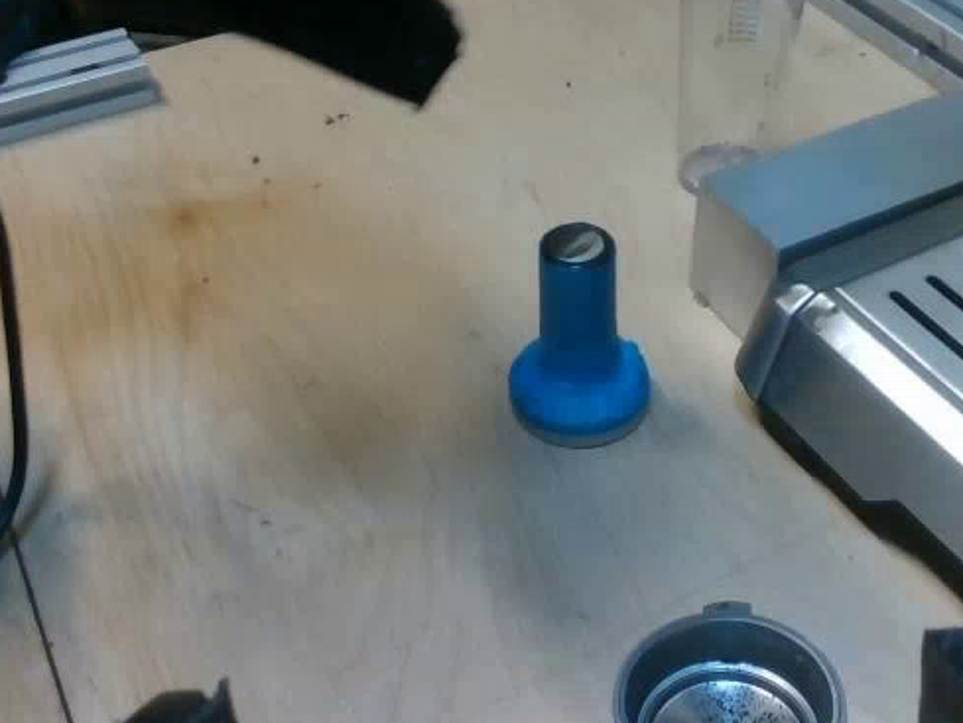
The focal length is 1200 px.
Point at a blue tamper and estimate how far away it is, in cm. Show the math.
Location: (579, 381)
Endpoints: (579, 223), (579, 446)
Size in pixels = 446 - 223 = 223 px
Physical size ~ 7.6 cm
Depth = focal length * physical size / size in pixels = 1200 * 7.6 / 223 = 40.9 cm
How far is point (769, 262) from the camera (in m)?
0.421
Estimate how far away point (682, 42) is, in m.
0.482
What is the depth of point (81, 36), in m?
0.598
